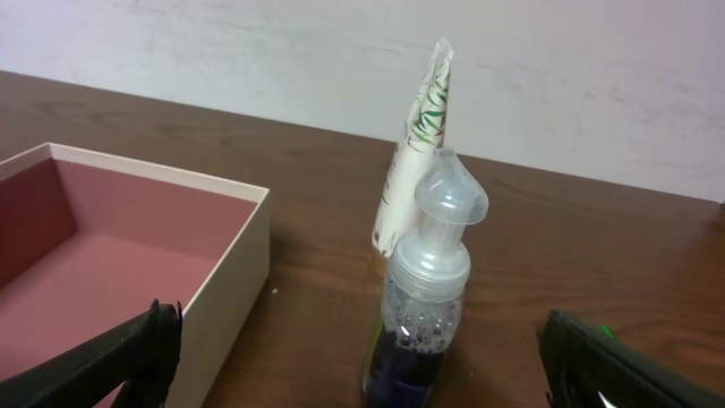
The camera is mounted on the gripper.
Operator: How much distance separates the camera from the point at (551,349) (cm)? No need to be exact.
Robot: 9 cm
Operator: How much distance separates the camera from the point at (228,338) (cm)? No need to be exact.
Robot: 25 cm
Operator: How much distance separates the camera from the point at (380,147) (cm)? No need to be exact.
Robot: 57 cm
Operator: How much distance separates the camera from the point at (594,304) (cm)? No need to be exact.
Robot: 35 cm
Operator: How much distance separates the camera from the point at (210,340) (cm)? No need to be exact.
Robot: 22 cm
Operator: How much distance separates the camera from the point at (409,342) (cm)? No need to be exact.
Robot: 18 cm
